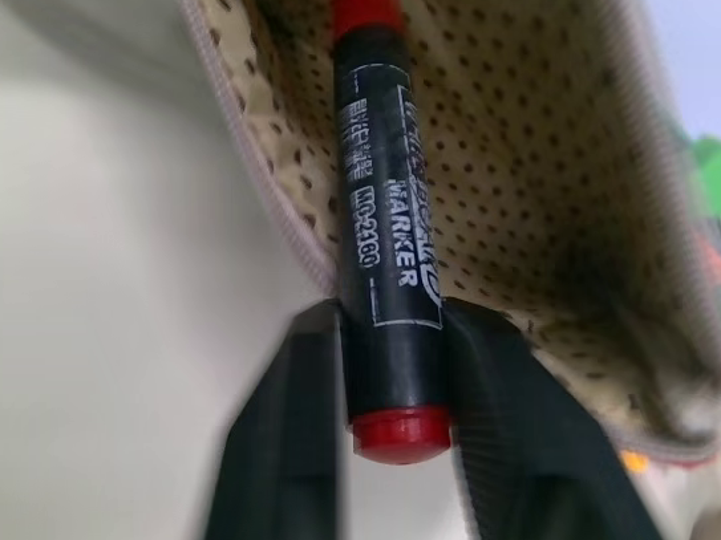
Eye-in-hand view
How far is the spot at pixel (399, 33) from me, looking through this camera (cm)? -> 12.6
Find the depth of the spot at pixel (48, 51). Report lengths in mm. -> 144
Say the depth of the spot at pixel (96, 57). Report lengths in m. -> 0.154
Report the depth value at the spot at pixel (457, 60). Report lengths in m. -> 0.158
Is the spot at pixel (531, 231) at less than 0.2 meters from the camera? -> Yes.
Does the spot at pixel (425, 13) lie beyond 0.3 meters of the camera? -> No.
